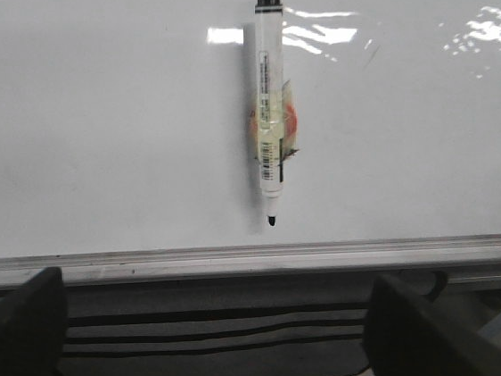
My fingers reach the white marker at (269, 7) once I move 0.029 m to the right, 0.074 m up and 0.155 m forward.
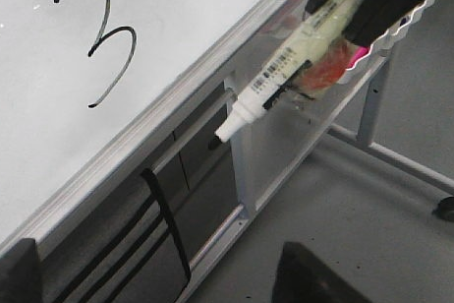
My fingers reach the white marker once I move 0.064 m to the right, 0.037 m up and 0.105 m forward.
